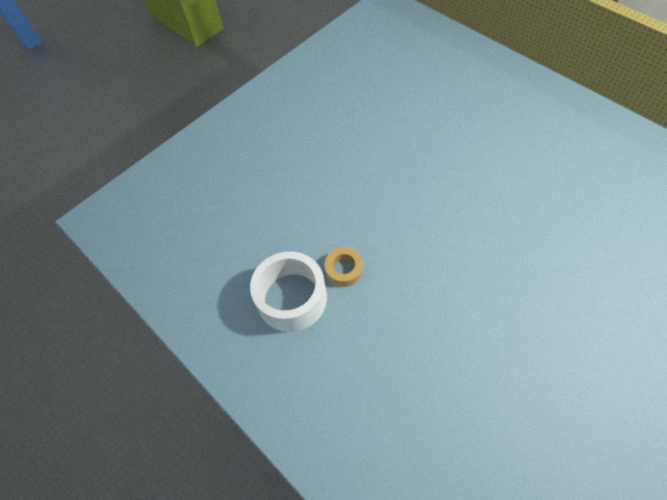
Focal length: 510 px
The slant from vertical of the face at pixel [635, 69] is 0 degrees.
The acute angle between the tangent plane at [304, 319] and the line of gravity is 0 degrees.
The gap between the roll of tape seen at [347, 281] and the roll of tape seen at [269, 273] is 0.4 inches.
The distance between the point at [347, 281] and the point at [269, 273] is 4.3 inches.
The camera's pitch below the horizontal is 60 degrees.
